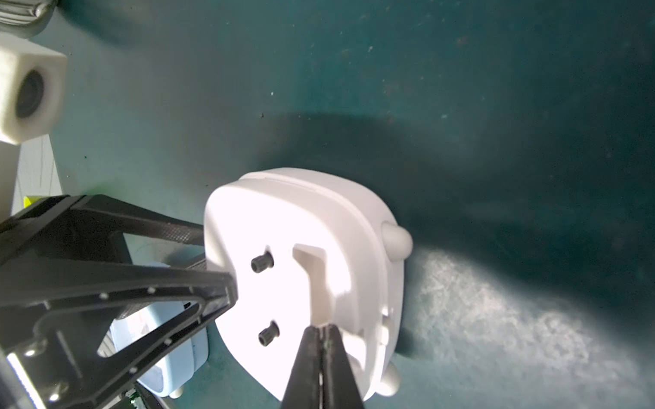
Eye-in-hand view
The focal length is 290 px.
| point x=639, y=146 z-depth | 0.08 meters |
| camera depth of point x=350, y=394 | 0.07 meters |
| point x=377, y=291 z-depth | 0.10 meters |
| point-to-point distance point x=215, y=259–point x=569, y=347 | 0.14 meters |
